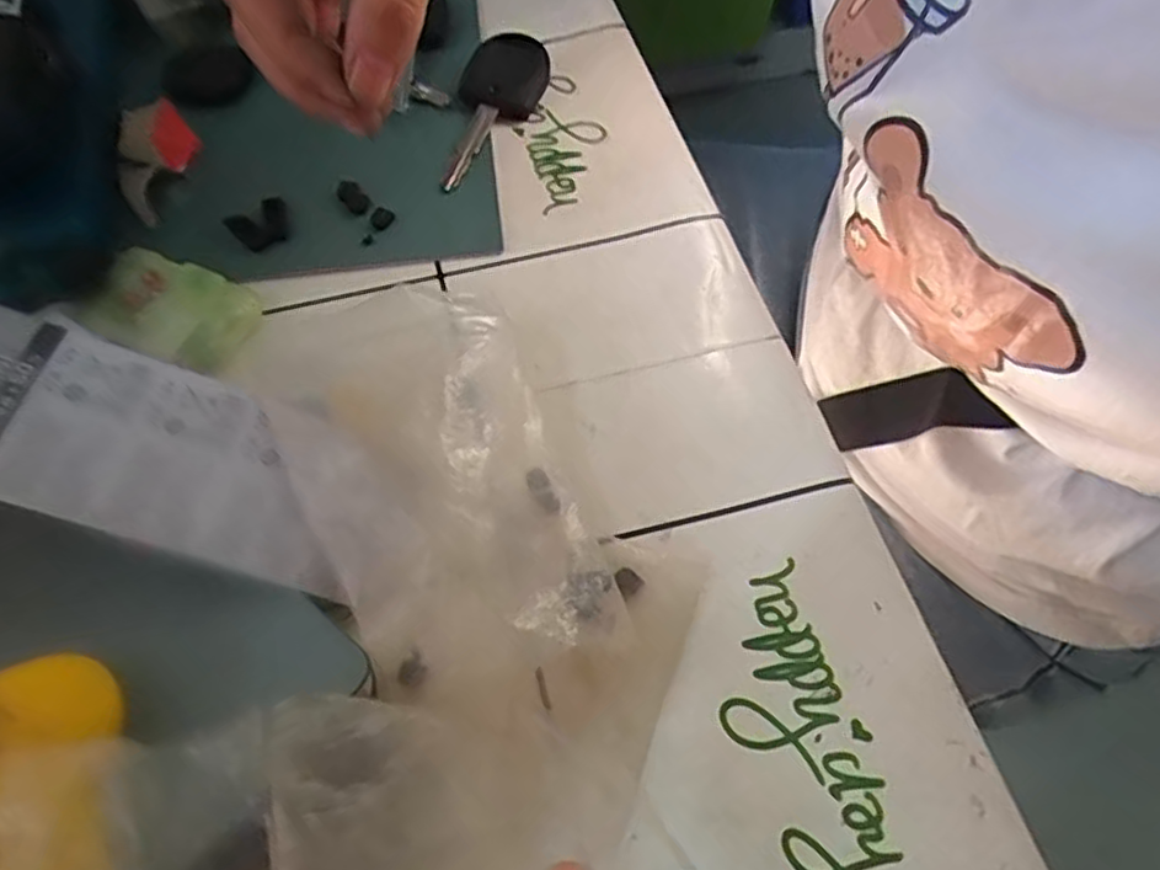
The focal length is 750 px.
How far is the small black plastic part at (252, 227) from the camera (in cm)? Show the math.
Opposite edges: (230, 233), (287, 205)
Actual size ≈ 2.3 cm
Size in the image = √((287 - 230)² + (233 - 205)²) = 64 px
Distance = focal length · actual size / size in the image = 750 · 2.3 / 64 = 27.0 cm
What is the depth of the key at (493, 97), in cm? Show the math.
Opposite edges: (534, 38), (442, 190)
Actual size ≈ 7.0 cm
Size in the image = √((534 - 442)² + (190 - 38)²) = 178 px
Distance = focal length · actual size / size in the image = 750 · 7.0 / 178 = 29.5 cm
